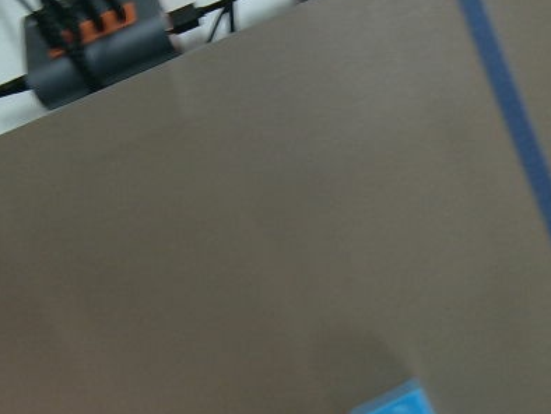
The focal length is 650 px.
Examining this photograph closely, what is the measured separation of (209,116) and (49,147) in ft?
0.26

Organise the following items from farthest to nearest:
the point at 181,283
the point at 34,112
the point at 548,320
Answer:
1. the point at 34,112
2. the point at 181,283
3. the point at 548,320

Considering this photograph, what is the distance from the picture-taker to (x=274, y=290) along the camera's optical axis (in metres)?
0.29

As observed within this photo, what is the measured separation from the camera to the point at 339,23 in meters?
0.31

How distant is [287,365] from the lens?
28.5 centimetres

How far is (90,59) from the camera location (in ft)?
1.32

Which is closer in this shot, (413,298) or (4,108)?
(413,298)

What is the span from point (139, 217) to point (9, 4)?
236mm

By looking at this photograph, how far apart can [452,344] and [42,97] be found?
0.28m

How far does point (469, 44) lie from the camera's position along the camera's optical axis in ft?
0.97

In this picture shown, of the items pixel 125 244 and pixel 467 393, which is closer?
pixel 467 393

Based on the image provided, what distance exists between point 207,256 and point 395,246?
0.09 metres

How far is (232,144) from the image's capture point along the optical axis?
12.01 inches

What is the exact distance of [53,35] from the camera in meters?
0.39

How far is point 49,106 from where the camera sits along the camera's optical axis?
408 mm

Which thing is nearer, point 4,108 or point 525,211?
point 525,211

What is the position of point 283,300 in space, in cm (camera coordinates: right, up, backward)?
(0.3, -4.2, -29.0)

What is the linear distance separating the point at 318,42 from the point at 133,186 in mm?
110

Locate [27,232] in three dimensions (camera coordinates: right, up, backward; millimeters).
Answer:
(-120, -13, -314)

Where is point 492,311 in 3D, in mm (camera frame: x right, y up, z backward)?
(94, -45, -275)

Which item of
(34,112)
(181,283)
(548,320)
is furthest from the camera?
(34,112)

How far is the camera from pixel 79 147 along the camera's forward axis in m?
0.32

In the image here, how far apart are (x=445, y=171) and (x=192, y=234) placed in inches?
4.66
